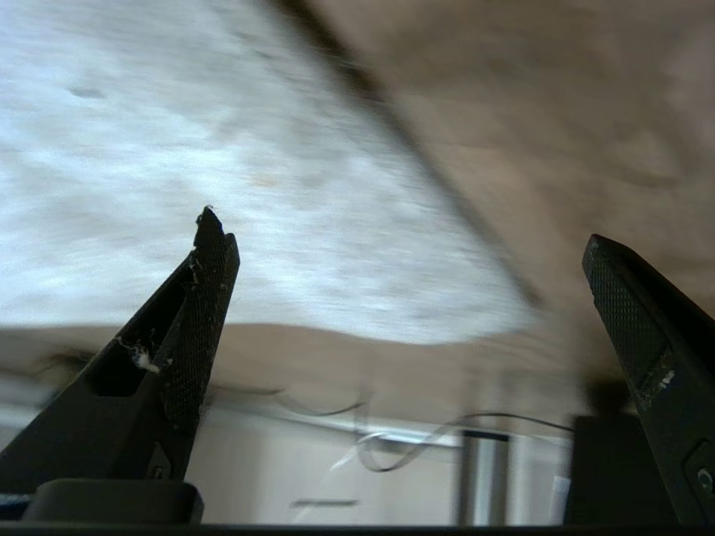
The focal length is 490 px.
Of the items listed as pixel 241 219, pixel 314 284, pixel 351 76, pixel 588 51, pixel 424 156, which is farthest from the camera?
pixel 314 284

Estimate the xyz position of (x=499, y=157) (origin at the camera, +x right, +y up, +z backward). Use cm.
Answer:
(5.7, 4.4, -19.2)

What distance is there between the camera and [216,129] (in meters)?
0.183

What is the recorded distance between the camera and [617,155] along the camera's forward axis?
18.0 cm

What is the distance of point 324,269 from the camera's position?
0.297m

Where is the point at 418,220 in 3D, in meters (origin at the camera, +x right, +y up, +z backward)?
(0.029, 0.022, -0.223)

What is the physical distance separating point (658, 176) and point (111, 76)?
0.675 feet

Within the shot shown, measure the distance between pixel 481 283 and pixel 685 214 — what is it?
0.355 ft

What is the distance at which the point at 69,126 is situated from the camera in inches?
7.76

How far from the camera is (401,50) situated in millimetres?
150

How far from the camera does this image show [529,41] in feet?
0.455

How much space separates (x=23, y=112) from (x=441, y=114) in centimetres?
16.3

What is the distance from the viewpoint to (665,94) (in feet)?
0.489

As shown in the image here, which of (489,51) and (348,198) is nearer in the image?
(489,51)

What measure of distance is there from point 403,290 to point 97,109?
191mm

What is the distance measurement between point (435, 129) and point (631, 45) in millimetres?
69

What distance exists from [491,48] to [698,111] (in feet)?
0.241

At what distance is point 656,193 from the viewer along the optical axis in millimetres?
199

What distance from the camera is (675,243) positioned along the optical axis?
0.769 feet

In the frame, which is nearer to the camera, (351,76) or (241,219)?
(351,76)

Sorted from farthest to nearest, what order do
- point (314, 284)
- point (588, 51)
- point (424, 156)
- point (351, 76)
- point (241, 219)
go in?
point (314, 284) > point (241, 219) > point (424, 156) > point (351, 76) > point (588, 51)

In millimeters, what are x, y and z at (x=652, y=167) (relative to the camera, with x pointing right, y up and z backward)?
(114, 39, -183)

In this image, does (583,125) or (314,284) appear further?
(314,284)
